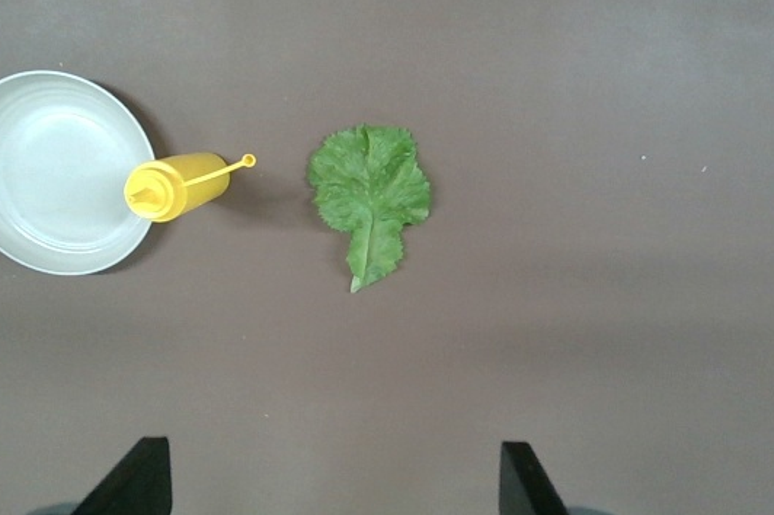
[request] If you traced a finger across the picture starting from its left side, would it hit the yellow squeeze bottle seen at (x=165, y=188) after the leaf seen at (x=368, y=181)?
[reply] no
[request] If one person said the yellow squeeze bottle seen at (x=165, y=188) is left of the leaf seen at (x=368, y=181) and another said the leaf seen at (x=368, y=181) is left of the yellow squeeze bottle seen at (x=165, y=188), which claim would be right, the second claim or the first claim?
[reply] the first claim
